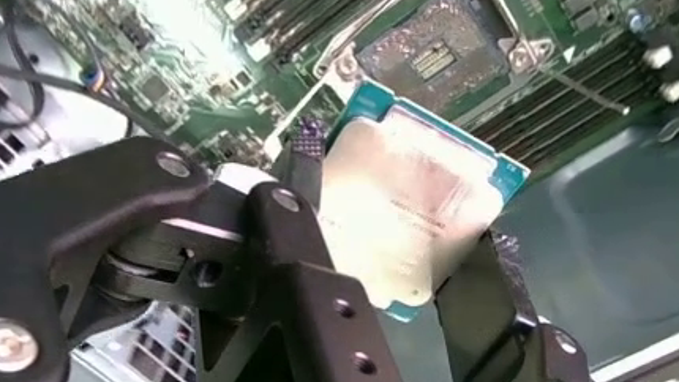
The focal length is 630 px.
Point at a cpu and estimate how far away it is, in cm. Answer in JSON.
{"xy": [414, 205], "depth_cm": 14.4}
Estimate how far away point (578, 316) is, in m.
0.262
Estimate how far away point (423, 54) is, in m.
0.305
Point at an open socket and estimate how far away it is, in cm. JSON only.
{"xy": [450, 40], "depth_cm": 30.1}
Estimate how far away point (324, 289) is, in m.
0.089
